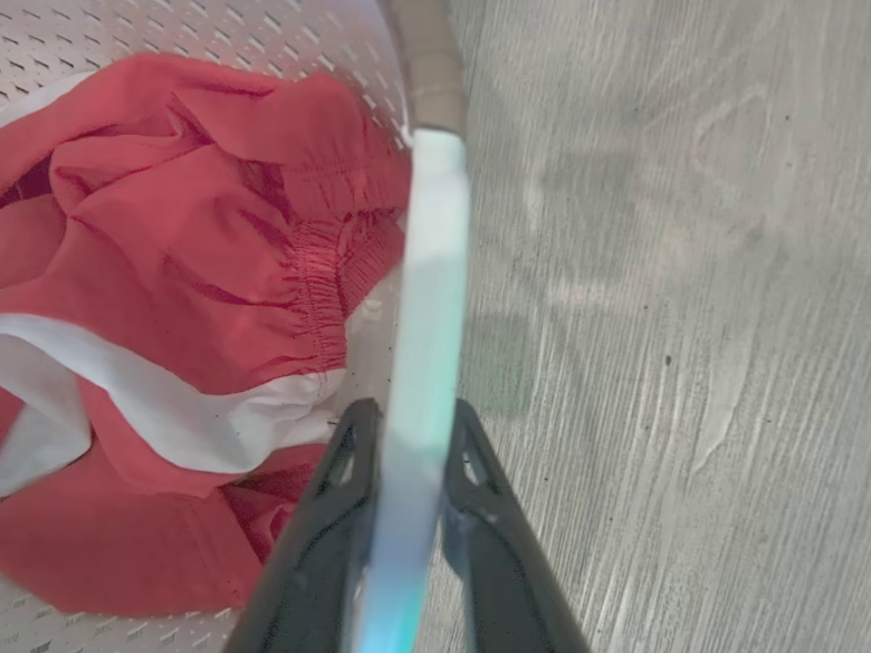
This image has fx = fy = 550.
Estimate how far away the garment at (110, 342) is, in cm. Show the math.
Actual span ≈ 20.8 cm
Opposite edges: (19, 575), (219, 67)
Span in pixels = √((219 - 19)² + (575 - 67)²) = 546 px
Distance from the camera = focal length · actual span / span in pixels = 550 · 20.8 / 546 = 21.0 cm
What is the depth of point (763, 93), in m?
0.22
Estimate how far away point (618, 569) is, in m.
0.24
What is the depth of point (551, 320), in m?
0.24
